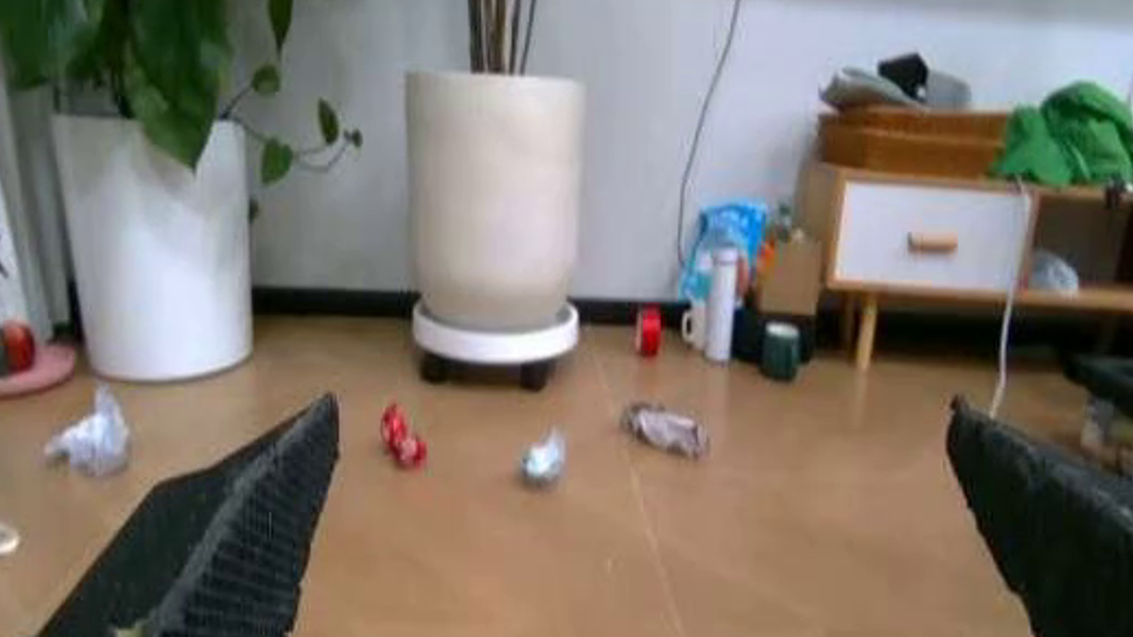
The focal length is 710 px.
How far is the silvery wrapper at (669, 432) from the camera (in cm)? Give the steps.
Physical span ≈ 17.3 cm
Opposite edges: (622, 416), (705, 444)
Span in pixels = √((705 − 622)² + (444 − 416)²) = 88 px
Distance from the camera = focal length × physical span / span in pixels = 710 × 17.3 / 88 = 139.6 cm
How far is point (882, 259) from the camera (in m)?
1.761
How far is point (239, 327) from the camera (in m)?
1.637
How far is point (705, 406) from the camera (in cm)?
158.5
